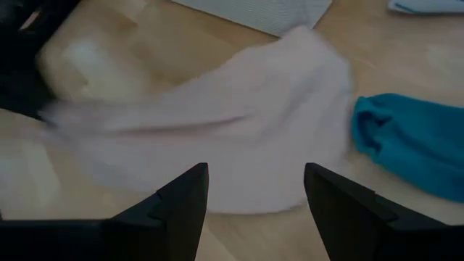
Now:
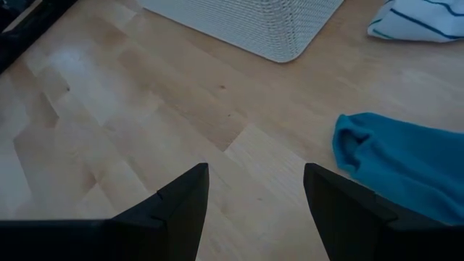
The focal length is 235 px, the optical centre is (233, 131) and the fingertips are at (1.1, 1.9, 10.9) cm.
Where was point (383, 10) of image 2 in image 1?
out of view
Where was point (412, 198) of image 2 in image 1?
[436, 180]
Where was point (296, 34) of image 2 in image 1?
[307, 9]
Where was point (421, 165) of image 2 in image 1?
[447, 147]
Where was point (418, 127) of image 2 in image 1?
[442, 106]
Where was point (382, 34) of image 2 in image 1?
[405, 8]
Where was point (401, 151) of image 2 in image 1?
[425, 133]
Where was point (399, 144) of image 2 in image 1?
[423, 126]
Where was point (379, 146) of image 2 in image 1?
[401, 128]
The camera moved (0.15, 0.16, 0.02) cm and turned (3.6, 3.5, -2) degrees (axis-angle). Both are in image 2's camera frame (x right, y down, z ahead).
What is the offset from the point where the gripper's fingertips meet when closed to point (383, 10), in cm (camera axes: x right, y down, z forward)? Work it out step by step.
In image 1: out of view, so can't triangulate
Depth ≈ 24.3 cm
Right of the camera ≈ 15.8 cm
Down from the camera ≈ -12.7 cm
From the fingertips = (right, down, depth) - fingertips = (15.8, -12.7, 24.3) - (1.1, 1.9, 10.9) = (14.7, -14.6, 13.4) cm
If I closed now, would that point be between the fingertips? no
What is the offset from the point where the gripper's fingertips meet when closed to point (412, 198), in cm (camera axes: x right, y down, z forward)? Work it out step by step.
In image 1: (436, 180)
Lens distortion: small
With the camera's turn undone = (436, 180) rotated by (-3.6, -3.5, 2) degrees = (413, 199)
Disparity in x = 413 - 412 = 1 px, too small to triangulate
Depth ≈ 17.7 cm
Right of the camera ≈ 13.7 cm
Down from the camera ≈ 5.1 cm
From the fingertips = (right, down, depth) - fingertips = (13.7, 5.1, 17.7) - (1.1, 1.9, 10.9) = (12.6, 3.2, 6.8) cm
If I closed now, would that point be between the fingertips? no
